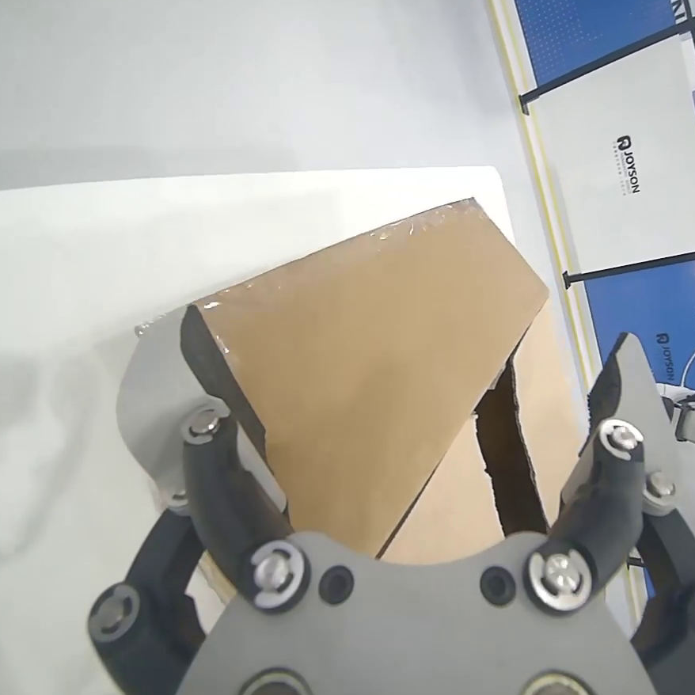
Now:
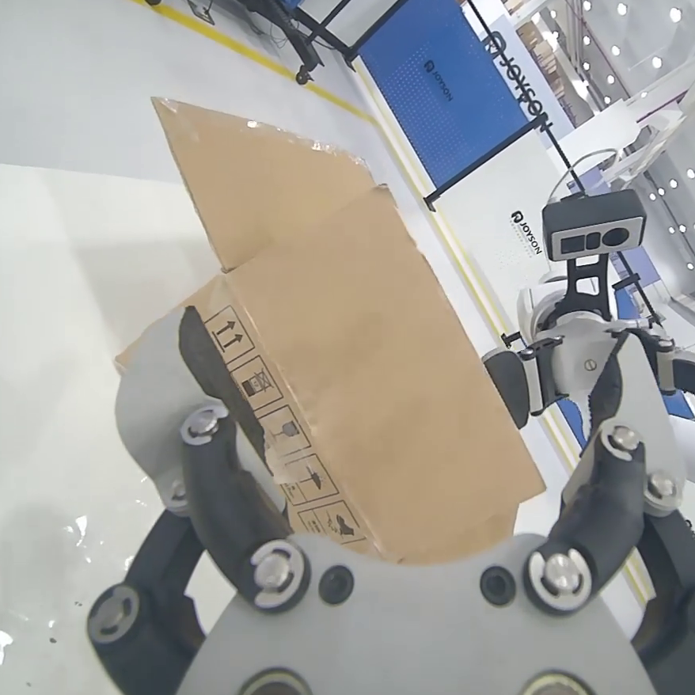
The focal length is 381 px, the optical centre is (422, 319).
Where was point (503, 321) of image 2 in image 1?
[569, 257]
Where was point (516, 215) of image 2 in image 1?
[623, 141]
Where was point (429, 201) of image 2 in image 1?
[525, 101]
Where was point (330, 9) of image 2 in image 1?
out of view
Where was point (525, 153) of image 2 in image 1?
[652, 60]
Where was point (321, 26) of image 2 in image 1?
out of view
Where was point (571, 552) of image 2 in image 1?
on the gripper
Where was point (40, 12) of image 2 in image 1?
out of view
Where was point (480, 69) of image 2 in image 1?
out of view
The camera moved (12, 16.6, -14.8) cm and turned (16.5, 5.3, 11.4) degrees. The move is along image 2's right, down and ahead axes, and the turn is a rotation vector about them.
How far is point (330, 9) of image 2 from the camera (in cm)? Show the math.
Same point in image 1: out of view, so can't triangulate
Depth by eye ≈ 274.2 cm
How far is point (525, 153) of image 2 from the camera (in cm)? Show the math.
Same point in image 1: (652, 60)
Lens distortion: too large to triangulate
Depth by eye ≈ 291.7 cm
